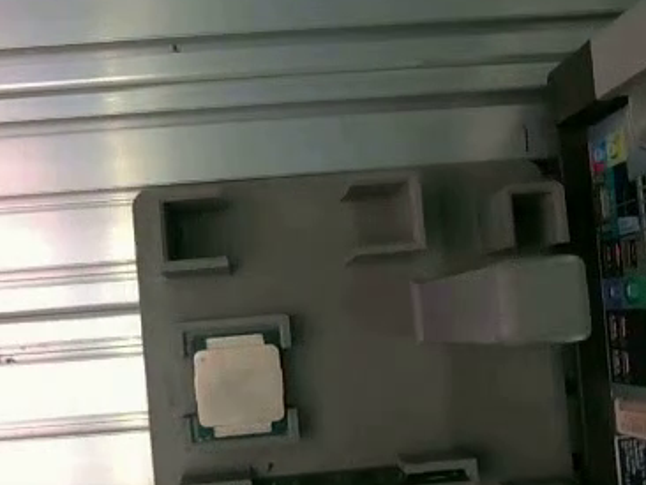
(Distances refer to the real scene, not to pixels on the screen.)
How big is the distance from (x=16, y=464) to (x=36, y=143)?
0.545 feet

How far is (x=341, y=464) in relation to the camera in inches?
13.79

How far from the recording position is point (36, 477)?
336mm

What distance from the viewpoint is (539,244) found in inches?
13.98

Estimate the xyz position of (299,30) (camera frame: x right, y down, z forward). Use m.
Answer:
(-0.013, -0.111, 0.379)

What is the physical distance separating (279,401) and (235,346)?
3.4 cm

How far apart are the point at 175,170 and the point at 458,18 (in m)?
0.171

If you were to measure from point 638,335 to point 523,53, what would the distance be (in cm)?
15.9

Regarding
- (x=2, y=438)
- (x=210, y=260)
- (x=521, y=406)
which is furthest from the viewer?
(x=521, y=406)

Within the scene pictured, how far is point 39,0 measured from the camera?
363mm

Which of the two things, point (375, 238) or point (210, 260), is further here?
point (375, 238)

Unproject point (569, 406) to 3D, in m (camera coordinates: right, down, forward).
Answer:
(0.127, 0.085, 0.370)

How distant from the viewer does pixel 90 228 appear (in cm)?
35.3

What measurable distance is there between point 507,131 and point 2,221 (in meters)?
0.269

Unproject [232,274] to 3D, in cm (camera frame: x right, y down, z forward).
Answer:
(-4.6, 1.6, 35.3)

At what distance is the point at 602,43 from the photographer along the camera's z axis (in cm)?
32.8

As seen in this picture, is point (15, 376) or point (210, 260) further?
point (15, 376)

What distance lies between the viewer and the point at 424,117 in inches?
14.99

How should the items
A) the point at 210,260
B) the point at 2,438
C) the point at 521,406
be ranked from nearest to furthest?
the point at 210,260, the point at 2,438, the point at 521,406

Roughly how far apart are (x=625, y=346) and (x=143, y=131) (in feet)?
0.860

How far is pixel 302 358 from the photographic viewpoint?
35.3 centimetres

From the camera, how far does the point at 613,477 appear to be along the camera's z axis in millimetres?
359

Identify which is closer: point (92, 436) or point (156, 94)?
point (92, 436)
